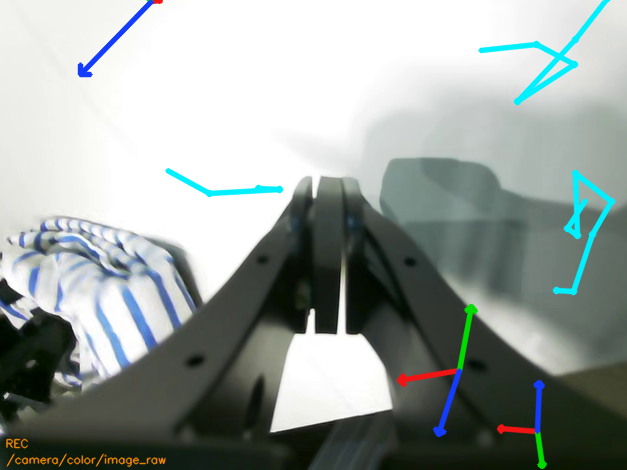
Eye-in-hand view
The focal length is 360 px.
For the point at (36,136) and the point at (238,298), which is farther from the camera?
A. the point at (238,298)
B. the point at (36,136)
B
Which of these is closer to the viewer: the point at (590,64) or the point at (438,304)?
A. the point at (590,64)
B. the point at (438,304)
B
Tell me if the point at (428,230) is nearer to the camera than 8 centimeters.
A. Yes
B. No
B
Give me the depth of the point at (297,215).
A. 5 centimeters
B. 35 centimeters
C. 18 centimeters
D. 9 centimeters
D
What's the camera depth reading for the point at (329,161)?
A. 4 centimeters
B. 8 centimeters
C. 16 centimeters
C
